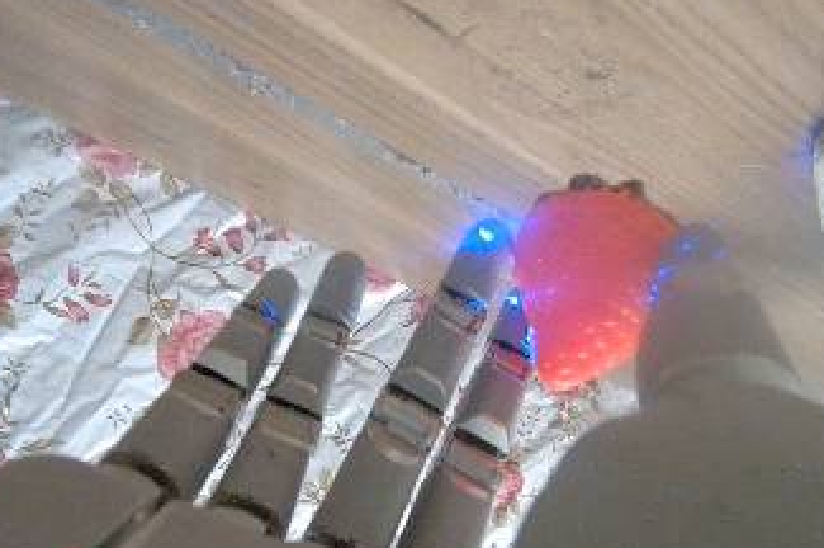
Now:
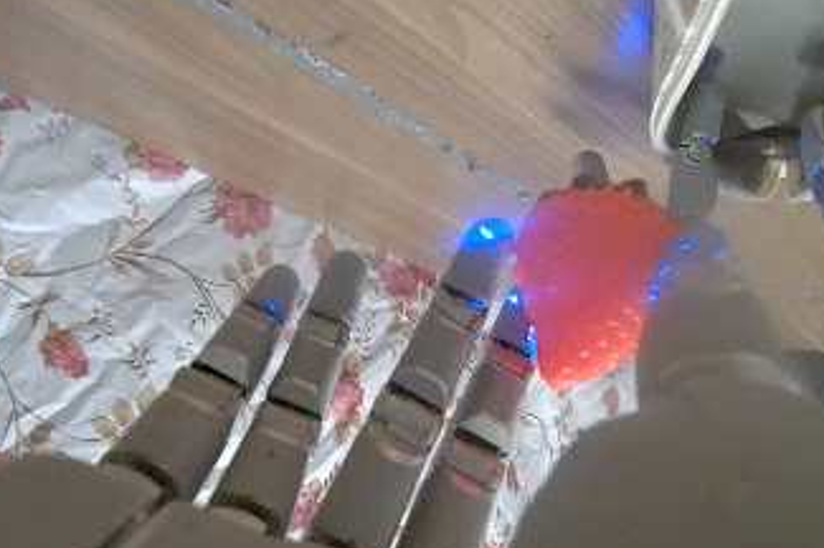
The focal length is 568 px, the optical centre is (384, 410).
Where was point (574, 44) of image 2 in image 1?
[776, 245]
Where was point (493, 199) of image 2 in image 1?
hidden
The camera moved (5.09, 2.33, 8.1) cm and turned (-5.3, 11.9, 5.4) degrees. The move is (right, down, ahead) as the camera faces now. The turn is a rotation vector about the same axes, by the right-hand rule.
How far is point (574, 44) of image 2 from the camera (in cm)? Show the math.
Match in image 1: (776, 245)
Lens distortion: small, but non-square pixels can throw off triangulation
Depth by eye ~ 26.1 cm
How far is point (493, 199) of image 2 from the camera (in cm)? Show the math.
Match in image 1: hidden, so can't triangulate
Depth by eye ~ 45.3 cm
